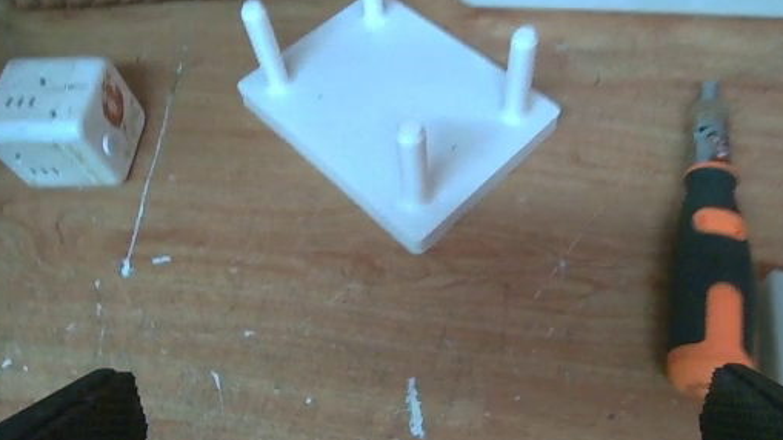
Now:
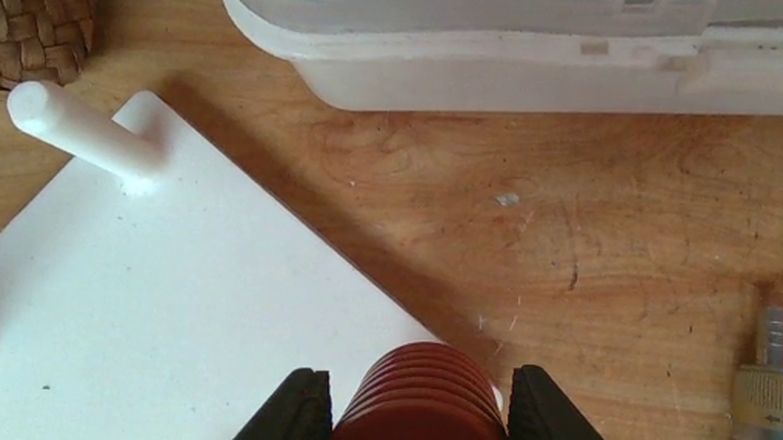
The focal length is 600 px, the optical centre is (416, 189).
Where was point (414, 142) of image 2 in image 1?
[510, 23]
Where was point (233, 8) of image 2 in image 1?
out of view
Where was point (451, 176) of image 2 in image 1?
hidden
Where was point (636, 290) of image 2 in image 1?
[632, 86]
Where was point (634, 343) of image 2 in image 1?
[632, 108]
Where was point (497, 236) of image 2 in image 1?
[555, 61]
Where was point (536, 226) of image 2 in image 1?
[576, 58]
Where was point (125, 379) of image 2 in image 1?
[361, 94]
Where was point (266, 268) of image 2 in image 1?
[436, 54]
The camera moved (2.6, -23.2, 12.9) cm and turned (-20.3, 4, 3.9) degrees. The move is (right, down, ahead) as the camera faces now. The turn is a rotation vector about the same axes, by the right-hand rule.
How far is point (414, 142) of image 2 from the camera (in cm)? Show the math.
In image 1: (510, 23)
Lens distortion: small
Without the rotation = (510, 23) rotated by (20.3, -4, -3.9) degrees = (459, -246)
Disparity in y = -246 - 142 = -388 px
Pixels from centre = -246 - 189 = -435 px
Depth = (focal length * move down - pixels from centre * move ahead) / disparity = (600 * (-23.2) - (-435) * 12.9) / (-388) = (-13920 - (-5611.5)) / (-388) = -8308.5 / (-388) = 21.4 cm
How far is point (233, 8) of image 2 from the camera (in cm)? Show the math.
In image 1: out of view, so can't triangulate
Estimated depth ~ 14.9 cm
